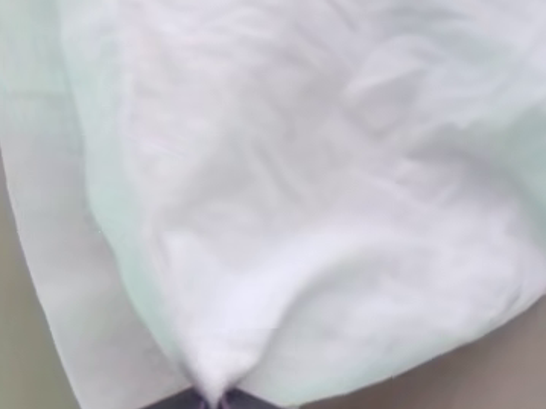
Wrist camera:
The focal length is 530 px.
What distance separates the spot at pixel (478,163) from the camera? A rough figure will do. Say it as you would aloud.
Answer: Twenty-two centimetres
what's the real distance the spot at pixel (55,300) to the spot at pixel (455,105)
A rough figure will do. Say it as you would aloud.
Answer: Eighteen centimetres
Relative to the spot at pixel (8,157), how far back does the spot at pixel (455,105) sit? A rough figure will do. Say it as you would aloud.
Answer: Four centimetres
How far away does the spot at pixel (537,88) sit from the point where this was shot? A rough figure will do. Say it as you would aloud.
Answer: Twenty-three centimetres
